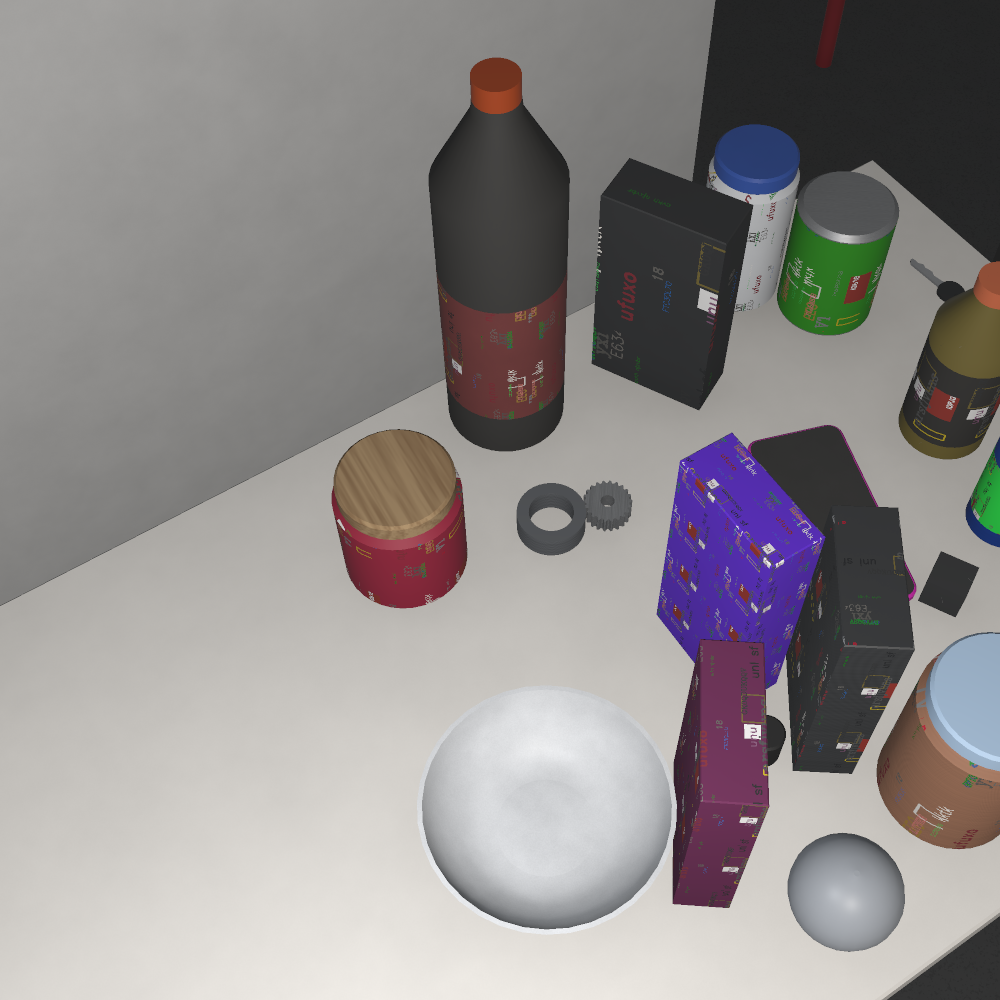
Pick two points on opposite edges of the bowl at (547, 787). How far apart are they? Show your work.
Physical span ≈ 15.3 cm
Edges: (547, 685), (547, 934)
Span in pixels = 934 − 685 = 249 px
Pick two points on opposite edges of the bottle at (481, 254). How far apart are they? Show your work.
Physical span ≈ 8.5 cm
Edges: (435, 254), (567, 254)
Span in pixels = 567 − 435 = 132 px
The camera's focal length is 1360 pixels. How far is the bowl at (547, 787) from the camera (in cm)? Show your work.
Distance from the camera = focal length × physical span ÷ span in pixels = 1360 × 15.3 ÷ 249 = 83.6 cm
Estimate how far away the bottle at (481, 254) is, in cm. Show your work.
Distance from the camera = focal length × physical span ÷ span in pixels = 1360 × 8.5 ÷ 132 = 87.6 cm
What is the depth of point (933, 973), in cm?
152.9
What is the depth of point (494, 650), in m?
0.924
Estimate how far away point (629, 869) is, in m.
0.822
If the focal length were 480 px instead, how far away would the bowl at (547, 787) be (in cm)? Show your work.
Distance from the camera = focal length × physical span ÷ span in pixels = 480 × 15.3 ÷ 249 = 29.5 cm
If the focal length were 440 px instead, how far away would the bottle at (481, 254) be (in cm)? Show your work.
Distance from the camera = focal length × physical span ÷ span in pixels = 440 × 8.5 ÷ 132 = 28.3 cm
